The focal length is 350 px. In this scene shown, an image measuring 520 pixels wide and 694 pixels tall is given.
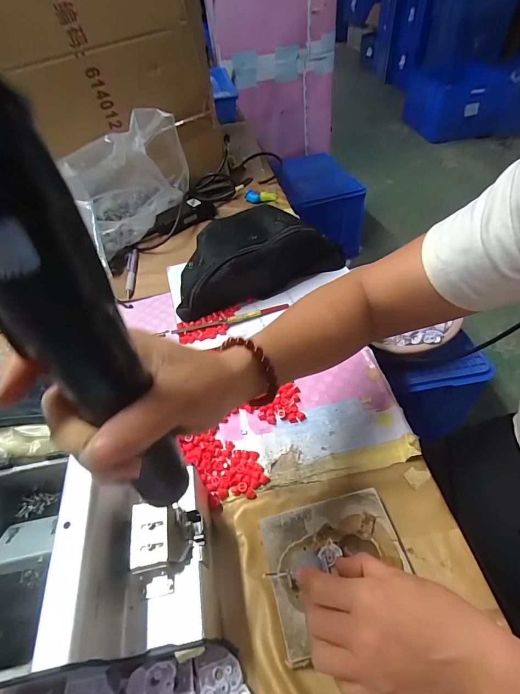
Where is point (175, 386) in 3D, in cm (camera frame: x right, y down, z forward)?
(-4.2, 1.9, 17.1)

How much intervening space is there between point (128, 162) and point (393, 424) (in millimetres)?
666

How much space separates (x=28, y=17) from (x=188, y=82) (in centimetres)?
34.8

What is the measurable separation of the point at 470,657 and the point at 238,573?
183 millimetres

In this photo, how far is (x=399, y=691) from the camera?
0.212 m

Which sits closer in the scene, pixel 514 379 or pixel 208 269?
pixel 208 269

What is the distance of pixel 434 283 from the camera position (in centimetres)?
27.8

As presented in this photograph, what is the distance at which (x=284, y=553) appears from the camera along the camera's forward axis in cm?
30.8

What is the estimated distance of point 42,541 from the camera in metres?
0.238

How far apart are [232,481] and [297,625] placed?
0.446 feet

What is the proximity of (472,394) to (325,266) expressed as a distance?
0.750 metres

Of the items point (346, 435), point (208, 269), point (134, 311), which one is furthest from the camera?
point (134, 311)

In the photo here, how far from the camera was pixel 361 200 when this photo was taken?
188.6 cm

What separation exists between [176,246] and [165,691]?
65.1 centimetres

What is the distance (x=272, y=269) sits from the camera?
560 mm

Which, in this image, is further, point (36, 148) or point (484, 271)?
point (484, 271)

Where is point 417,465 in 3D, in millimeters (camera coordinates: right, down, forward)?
(168, 126, 372)

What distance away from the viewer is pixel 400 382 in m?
0.910

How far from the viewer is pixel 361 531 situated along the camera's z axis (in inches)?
12.33

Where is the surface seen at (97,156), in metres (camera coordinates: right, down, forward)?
(-0.342, -0.399, 0.735)

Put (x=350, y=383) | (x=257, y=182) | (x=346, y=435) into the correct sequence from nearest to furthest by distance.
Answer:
(x=346, y=435)
(x=350, y=383)
(x=257, y=182)

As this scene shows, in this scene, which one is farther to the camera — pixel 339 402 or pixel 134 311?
pixel 134 311

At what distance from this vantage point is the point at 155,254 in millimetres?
711
